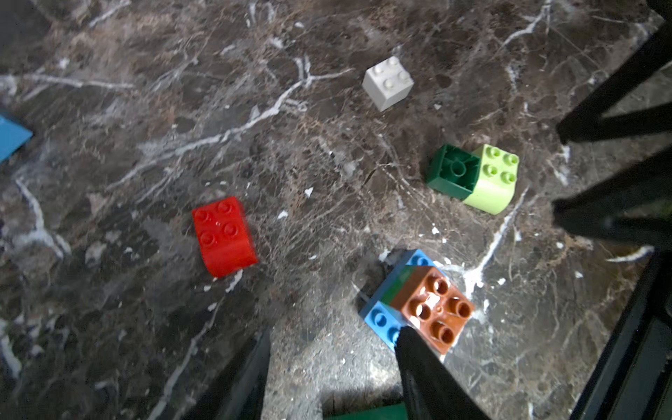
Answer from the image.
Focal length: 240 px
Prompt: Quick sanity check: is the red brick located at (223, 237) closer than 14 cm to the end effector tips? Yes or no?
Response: Yes.

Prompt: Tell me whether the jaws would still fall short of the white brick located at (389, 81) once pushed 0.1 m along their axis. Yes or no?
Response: Yes.

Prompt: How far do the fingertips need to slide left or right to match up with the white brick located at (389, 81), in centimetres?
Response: It comes to 5.2 cm right.

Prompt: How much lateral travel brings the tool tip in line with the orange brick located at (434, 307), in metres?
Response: 0.057 m right, roughly.

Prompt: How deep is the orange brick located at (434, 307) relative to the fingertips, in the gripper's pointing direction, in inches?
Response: 1.1 in along the approach axis.

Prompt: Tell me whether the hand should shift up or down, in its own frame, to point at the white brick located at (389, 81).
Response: Move up.

